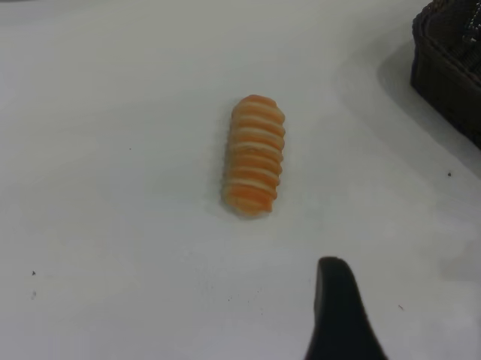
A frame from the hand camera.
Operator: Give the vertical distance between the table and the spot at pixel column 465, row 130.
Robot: 15 millimeters.
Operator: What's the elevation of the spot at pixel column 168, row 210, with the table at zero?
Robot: 0 millimeters.
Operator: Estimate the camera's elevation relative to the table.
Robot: 467 millimeters.
